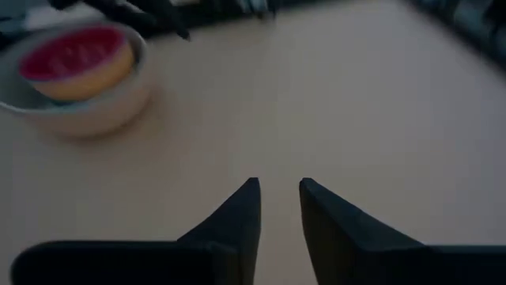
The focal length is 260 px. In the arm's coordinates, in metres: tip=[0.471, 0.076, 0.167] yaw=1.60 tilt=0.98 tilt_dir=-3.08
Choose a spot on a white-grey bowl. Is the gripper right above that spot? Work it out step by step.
White-grey bowl: pixel (100, 111)
Spot straight below the gripper: (273, 265)
Gap right in the picture ≈ -0.189 m
Gap up in the picture ≈ 0.145 m
Picture right, in the arm's axes = (cos(yaw), sin(yaw)) = (cos(1.60), sin(1.60)) = (-0.029, 1.000)
Picture up, in the arm's axes = (-sin(yaw), cos(yaw)) = (-1.000, -0.029)
Move = gap right × picture right + gap up × picture up = -0.189 × (-0.029, 1.000) + 0.145 × (-1.000, -0.029) = (-0.140, -0.193) m
New position = tip + move = (0.471, 0.076) + (-0.140, -0.193) = (0.331, -0.117) m
Distance to move = √((-0.140)² + (-0.193)²) = 0.238 m
Lined up (within 0.02 m)? 0.238 ≥ 0.02, so no
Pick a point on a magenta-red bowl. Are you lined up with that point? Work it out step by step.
Magenta-red bowl: pixel (73, 48)
Spot straight below the gripper: (273, 265)
Gap right in the picture ≈ -0.265 m
Gap up in the picture ≈ 0.257 m
Picture right, in the arm's axes = (cos(yaw), sin(yaw)) = (cos(1.60), sin(1.60)) = (-0.029, 1.000)
Picture up, in the arm's axes = (-sin(yaw), cos(yaw)) = (-1.000, -0.029)
Move = gap right × picture right + gap up × picture up = -0.265 × (-0.029, 1.000) + 0.257 × (-1.000, -0.029) = (-0.249, -0.272) m
New position = tip + move = (0.471, 0.076) + (-0.249, -0.272) = (0.222, -0.196) m
Distance to move = √((-0.249)² + (-0.272)²) = 0.369 m
Lined up (within 0.02 m)? 0.369 ≥ 0.02, so no
